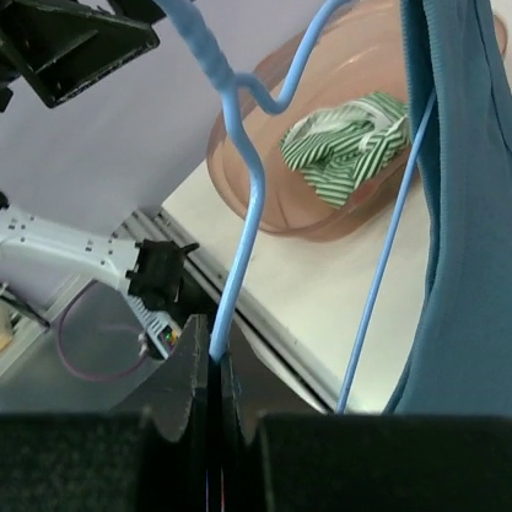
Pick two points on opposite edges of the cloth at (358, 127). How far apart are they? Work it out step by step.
Real span ~ 17.1 cm
Edge pixels: (305, 177), (391, 97)
Apparent span = sqrt((391 - 305)**2 + (177 - 97)**2) = 117 px
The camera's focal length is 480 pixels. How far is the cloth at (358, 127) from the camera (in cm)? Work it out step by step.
Depth = focal length * real span / apparent span = 480 * 17.1 / 117 = 70.2 cm
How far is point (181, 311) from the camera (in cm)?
72.4
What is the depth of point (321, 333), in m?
0.635
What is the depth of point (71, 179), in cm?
88.0
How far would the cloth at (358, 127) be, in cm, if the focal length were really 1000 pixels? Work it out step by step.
Depth = focal length * real span / apparent span = 1000 * 17.1 / 117 = 146.2 cm
